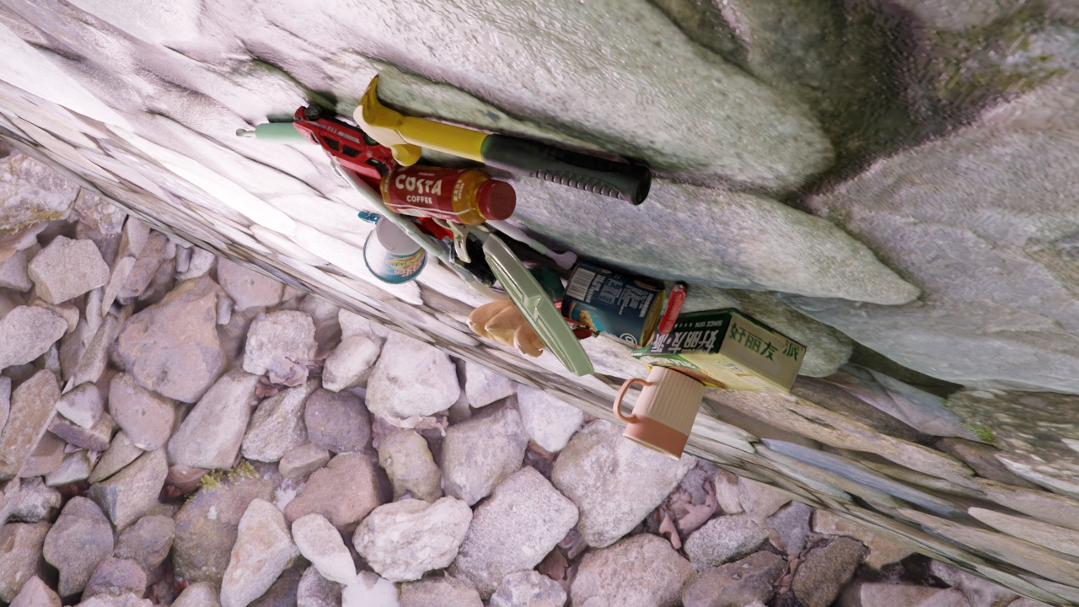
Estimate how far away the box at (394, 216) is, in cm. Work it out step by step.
Opposite edges: (331, 165), (450, 258)
True size: about 18.9 cm
Apparent size = sqrt((450 - 331)^2 + (258 - 165)^2) = 151 px
Focal length: about 770 px
Depth = focal length * true size / apparent size = 770 * 18.9 / 151 = 96.4 cm
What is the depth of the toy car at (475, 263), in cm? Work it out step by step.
Opposite edges: (456, 257), (493, 285)
True size: about 6.5 cm
Apparent size = sqrt((493 - 456)^2 + (285 - 257)^2) = 46 px
Depth = focal length * true size / apparent size = 770 * 6.5 / 46 = 108.8 cm
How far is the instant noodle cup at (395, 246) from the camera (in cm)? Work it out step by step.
Opposite edges: (368, 234), (417, 276)
True size: about 9.4 cm
Apparent size = sqrt((417 - 368)^2 + (276 - 234)^2) = 65 px
Depth = focal length * true size / apparent size = 770 * 9.4 / 65 = 111.4 cm
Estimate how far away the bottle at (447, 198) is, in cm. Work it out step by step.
Opposite edges: (380, 189), (515, 200)
True size: about 14.6 cm
Apparent size = sqrt((515 - 380)^2 + (200 - 189)^2) = 135 px
Depth = focal length * true size / apparent size = 770 * 14.6 / 135 = 83.3 cm
